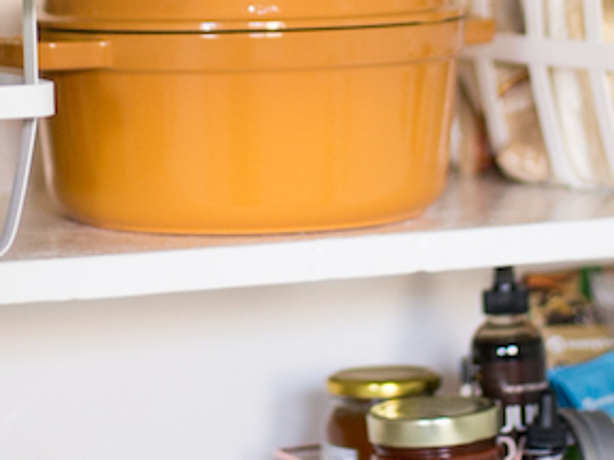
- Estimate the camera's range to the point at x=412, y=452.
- Roughly 1.74 meters.
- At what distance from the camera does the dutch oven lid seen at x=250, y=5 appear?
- Roughly 1.71 meters.
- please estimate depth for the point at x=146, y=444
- Roughly 1.95 meters.
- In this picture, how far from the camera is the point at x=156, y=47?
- Roughly 1.71 meters.
